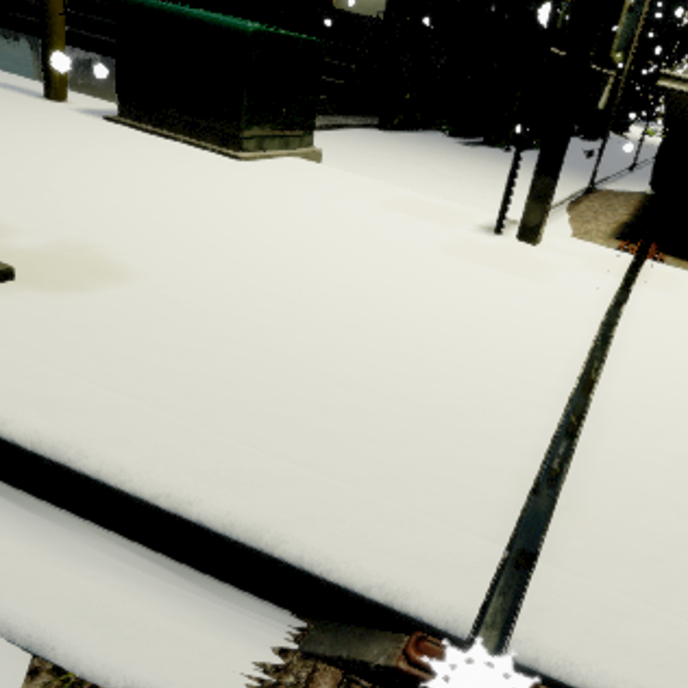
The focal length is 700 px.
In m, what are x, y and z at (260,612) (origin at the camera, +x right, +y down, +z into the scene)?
(-0.22, 0.73, 1.82)

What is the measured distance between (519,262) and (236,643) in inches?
158

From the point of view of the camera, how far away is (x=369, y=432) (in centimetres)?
243

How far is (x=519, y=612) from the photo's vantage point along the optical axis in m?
1.58

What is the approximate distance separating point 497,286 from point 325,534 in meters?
2.94

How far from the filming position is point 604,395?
10.1ft

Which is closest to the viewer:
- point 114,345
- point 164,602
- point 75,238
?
point 164,602

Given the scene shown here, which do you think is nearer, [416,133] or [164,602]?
[164,602]

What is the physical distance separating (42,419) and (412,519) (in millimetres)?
1121

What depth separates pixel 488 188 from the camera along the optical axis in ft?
29.8

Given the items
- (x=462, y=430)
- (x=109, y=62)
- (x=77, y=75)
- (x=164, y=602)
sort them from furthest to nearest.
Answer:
(x=109, y=62) > (x=77, y=75) > (x=462, y=430) > (x=164, y=602)

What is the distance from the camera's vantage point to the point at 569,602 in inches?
65.7

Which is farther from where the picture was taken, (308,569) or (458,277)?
(458,277)

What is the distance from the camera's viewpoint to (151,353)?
2.76 meters

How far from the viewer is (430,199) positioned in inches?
265

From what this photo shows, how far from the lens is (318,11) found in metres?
14.0

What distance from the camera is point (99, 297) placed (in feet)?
10.4

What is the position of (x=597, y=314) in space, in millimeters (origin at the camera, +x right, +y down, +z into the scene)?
(1579, -169, 4231)

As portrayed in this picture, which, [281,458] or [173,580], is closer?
[173,580]

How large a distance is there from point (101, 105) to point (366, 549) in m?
7.30

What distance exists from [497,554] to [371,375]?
117 cm

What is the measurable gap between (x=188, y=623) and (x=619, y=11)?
35.1 m

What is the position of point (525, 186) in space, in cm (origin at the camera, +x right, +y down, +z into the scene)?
(257, -212, 989)
